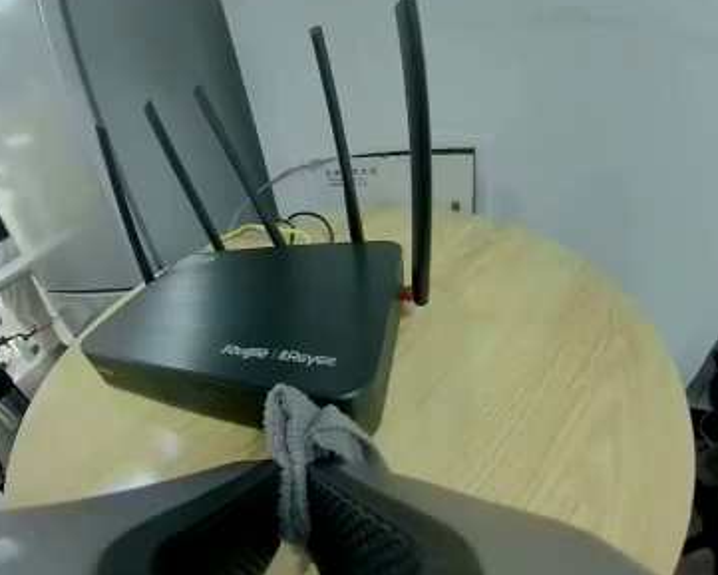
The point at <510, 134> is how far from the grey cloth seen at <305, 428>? Approximately 0.447 m.
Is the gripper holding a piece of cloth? Yes, a grey cloth is held between the gripper's jaws.
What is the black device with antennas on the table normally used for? It is normally used to share an internet connection with nearby devices over Wi-Fi.
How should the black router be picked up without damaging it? Hold it by its body rather than by its antennas, and take care not to pull on any cables.
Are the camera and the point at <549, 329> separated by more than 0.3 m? No.
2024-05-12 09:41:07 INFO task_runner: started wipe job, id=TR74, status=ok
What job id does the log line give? TR74
